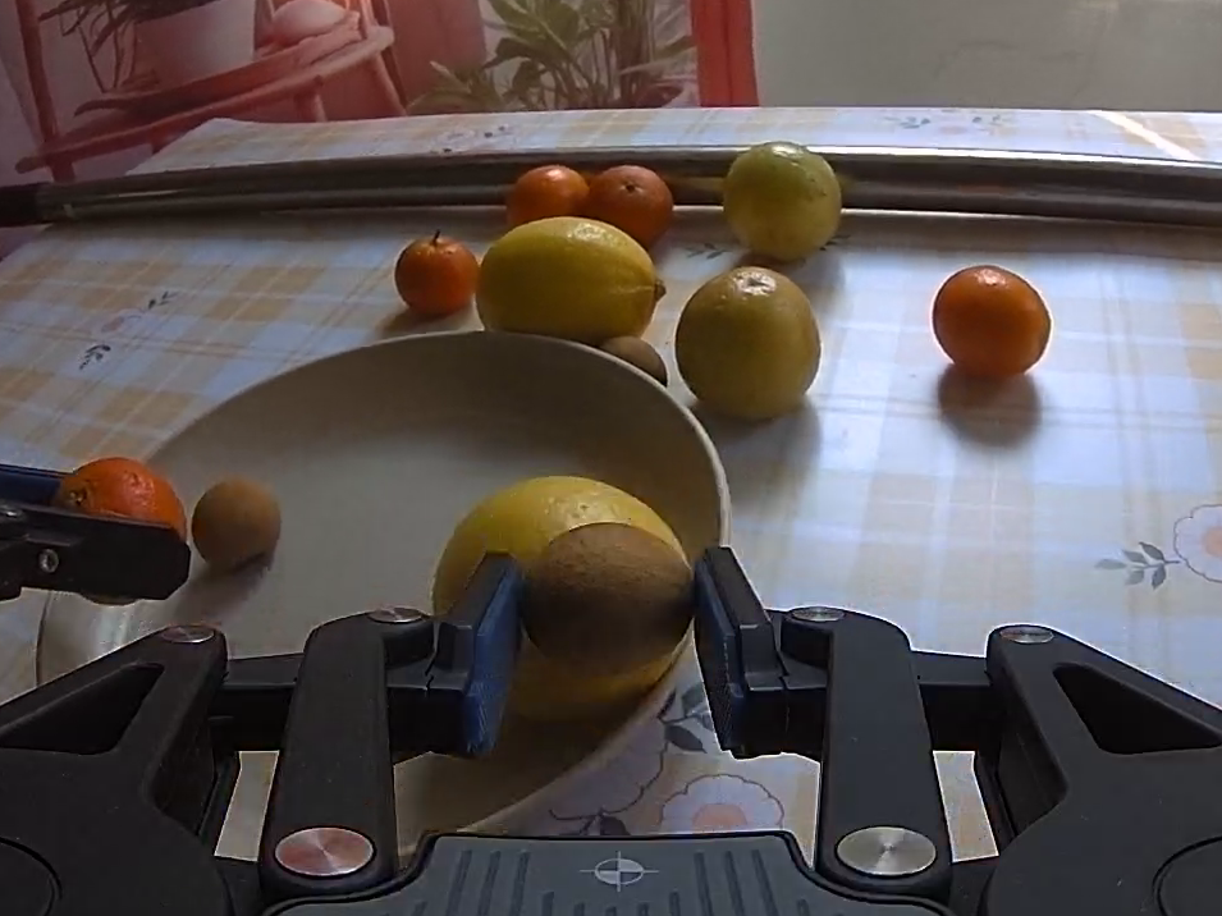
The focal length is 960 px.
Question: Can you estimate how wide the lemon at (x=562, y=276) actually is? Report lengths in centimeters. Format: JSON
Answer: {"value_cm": 4.2}

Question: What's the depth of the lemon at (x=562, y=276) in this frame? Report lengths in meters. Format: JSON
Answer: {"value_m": 0.317}

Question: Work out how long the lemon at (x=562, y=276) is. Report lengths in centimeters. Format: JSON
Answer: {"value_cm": 6.3}

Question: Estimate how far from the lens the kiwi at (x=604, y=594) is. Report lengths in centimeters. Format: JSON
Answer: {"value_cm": 13.3}

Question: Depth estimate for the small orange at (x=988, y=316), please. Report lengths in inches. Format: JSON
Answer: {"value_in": 11.3}

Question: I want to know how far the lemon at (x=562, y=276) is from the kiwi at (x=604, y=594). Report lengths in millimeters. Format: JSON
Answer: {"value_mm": 194}

